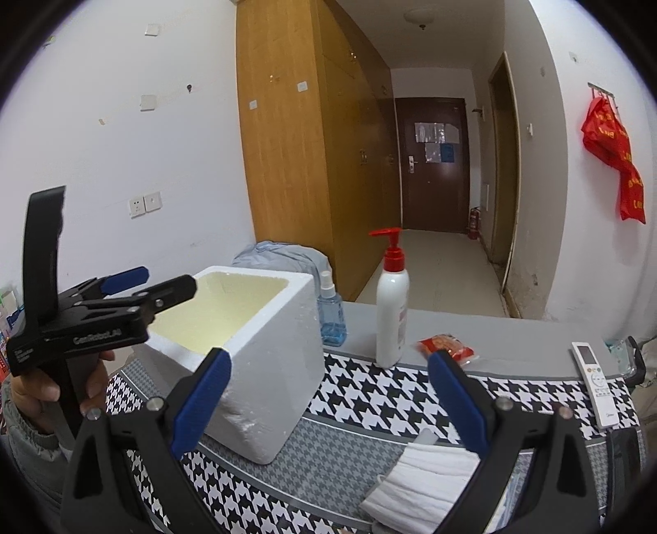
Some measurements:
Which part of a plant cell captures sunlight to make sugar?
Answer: The chloroplast
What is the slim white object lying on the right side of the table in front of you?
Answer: It is a white remote control with buttons.
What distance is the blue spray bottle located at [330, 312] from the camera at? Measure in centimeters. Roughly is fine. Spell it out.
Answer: thirty-nine centimetres
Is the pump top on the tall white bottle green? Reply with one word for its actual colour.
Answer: Red
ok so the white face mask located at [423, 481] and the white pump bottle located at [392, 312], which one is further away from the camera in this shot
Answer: the white pump bottle
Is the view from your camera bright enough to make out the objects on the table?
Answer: Yes, it's well lit
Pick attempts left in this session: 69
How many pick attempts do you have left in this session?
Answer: 69 pick attempts
